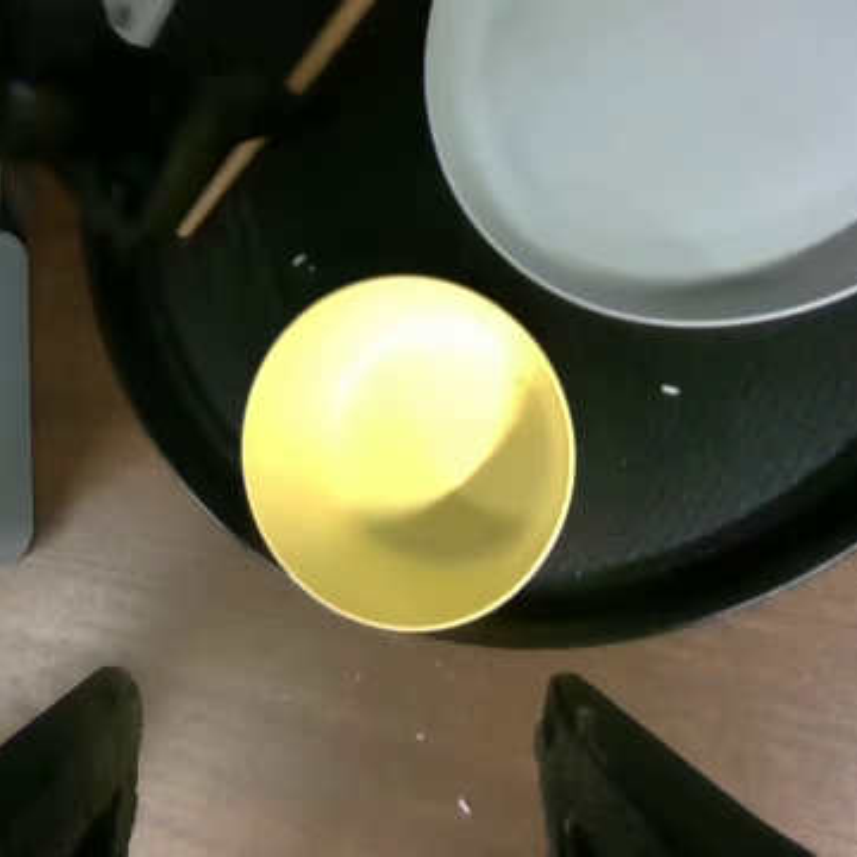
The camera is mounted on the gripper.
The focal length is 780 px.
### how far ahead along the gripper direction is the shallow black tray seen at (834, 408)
6.2 in.

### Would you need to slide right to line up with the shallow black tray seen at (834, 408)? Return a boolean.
True

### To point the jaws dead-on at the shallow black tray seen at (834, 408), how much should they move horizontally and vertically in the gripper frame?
6.3 in right, then 1.0 in down.

